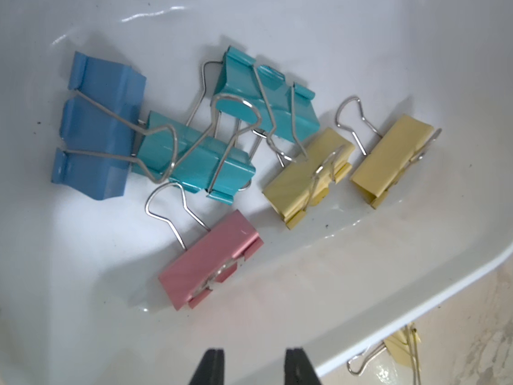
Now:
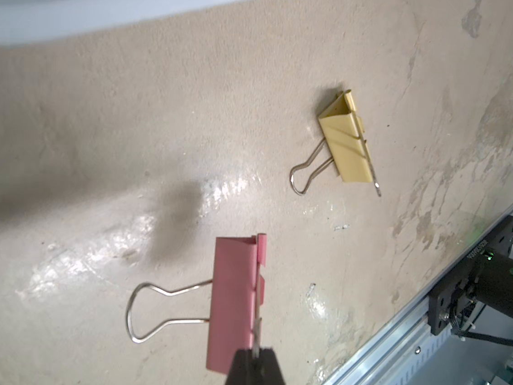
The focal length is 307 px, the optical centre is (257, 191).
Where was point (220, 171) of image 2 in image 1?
hidden
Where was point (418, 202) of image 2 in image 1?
[477, 361]
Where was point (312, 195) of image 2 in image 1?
[367, 373]
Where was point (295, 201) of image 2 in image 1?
[351, 380]
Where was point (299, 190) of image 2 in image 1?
[354, 371]
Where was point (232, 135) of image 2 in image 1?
hidden
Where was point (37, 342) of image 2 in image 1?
out of view
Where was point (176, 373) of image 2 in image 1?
out of view
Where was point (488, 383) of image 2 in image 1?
out of view
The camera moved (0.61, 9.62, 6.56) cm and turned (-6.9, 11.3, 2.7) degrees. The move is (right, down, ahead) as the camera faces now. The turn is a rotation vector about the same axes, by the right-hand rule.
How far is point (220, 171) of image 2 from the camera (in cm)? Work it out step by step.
In image 1: hidden, so can't triangulate
Estimated depth ≈ 15.3 cm
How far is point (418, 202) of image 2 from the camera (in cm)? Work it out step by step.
In image 1: (477, 361)
Lens distortion: small, but non-square pixels can throw off triangulation
Estimated depth ≈ 27.9 cm
